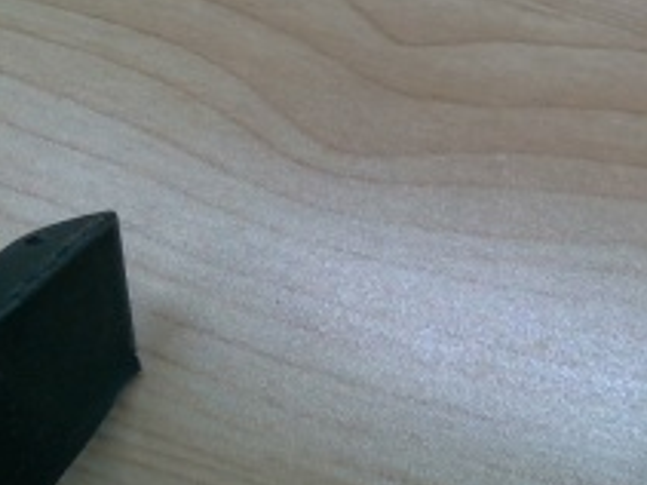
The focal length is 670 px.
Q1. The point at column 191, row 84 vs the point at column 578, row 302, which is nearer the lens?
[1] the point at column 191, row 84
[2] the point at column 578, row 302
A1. 2

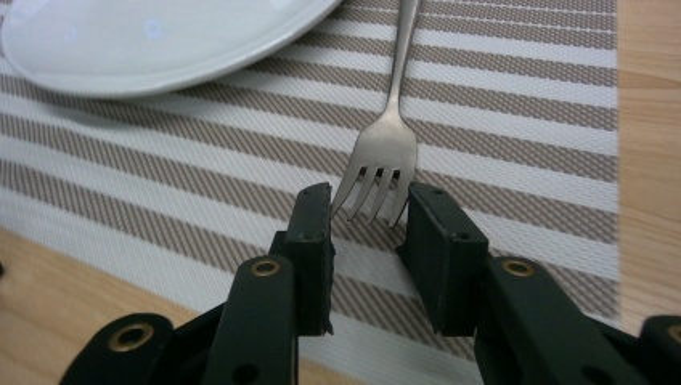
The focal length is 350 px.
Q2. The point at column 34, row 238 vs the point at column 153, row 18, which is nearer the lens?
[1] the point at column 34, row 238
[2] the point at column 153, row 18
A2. 1

